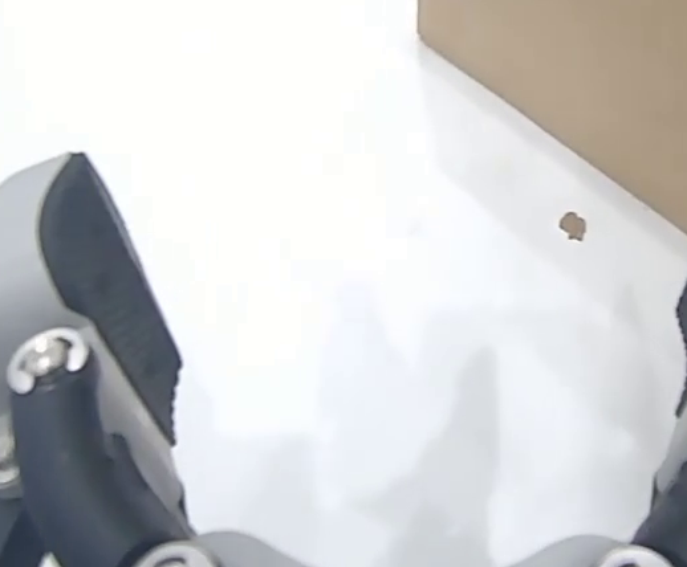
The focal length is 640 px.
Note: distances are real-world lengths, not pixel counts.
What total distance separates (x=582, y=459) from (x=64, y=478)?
0.20m

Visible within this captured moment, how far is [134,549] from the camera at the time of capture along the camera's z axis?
0.07 m

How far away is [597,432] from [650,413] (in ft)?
0.07

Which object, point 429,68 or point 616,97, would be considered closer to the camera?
point 616,97

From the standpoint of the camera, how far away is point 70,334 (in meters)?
0.08

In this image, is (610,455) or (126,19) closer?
(610,455)

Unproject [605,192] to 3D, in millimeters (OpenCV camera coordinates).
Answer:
(116, -39, 270)

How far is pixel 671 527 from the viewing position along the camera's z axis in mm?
71

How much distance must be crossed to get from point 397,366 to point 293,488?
57mm

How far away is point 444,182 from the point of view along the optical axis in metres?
0.28

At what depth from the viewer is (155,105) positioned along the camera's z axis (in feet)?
1.00

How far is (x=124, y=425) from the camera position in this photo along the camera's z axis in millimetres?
87

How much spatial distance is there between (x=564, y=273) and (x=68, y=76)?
0.845ft

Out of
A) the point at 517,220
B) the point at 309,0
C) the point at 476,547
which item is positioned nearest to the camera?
the point at 476,547

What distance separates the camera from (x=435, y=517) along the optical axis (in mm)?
231

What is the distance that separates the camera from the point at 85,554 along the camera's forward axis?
0.07 m

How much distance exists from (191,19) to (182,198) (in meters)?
0.11

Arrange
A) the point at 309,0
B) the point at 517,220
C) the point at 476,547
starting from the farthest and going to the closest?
1. the point at 309,0
2. the point at 517,220
3. the point at 476,547

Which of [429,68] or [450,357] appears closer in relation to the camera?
[450,357]

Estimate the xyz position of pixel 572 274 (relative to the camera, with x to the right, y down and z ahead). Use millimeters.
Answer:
(95, -3, 258)

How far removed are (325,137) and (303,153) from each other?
0.01 metres

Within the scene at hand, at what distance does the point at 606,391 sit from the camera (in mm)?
240

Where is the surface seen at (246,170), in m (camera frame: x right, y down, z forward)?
(-0.044, -0.051, 0.289)
